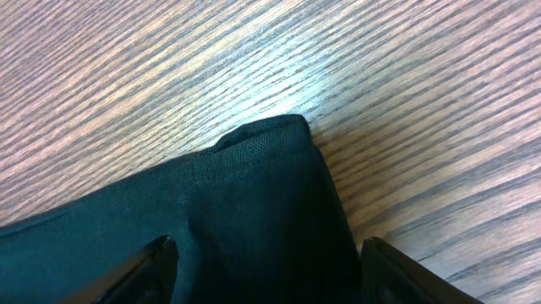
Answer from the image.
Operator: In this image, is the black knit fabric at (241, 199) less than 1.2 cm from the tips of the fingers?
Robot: No.
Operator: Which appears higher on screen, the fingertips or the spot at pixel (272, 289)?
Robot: The fingertips.
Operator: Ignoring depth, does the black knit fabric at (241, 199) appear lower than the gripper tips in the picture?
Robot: No.
